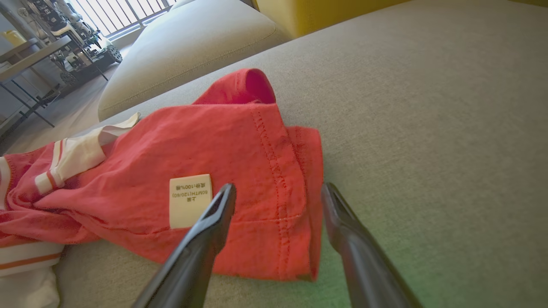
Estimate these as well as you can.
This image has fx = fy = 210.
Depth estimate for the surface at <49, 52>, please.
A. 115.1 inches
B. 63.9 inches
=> B
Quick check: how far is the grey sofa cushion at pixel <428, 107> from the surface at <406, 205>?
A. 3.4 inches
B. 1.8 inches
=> A
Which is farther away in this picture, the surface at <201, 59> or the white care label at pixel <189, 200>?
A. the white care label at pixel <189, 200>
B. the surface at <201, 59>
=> B
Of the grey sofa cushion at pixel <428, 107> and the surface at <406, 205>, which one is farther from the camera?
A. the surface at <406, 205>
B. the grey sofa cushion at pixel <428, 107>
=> B
